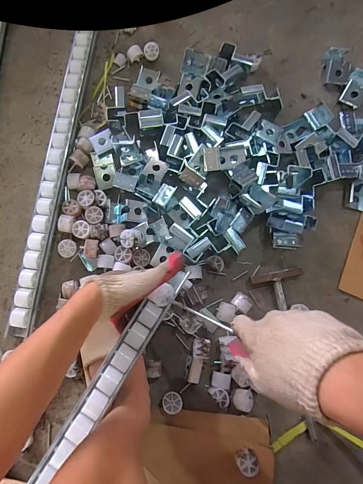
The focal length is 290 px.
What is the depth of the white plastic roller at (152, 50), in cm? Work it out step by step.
Endpoints: (151, 41), (151, 61)
Real size: about 4.7 cm
Size in pixels = 61 - 41 = 20 px
Distance = focal length * real size / size in pixels = 290 * 4.7 / 20 = 68.2 cm
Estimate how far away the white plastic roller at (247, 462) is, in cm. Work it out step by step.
Endpoints: (246, 447), (247, 477)
Real size: about 5.0 cm
Size in pixels = sqrt((247 - 246)^2 + (477 - 447)^2) = 30 px
Distance = focal length * real size / size in pixels = 290 * 5.0 / 30 = 48.3 cm
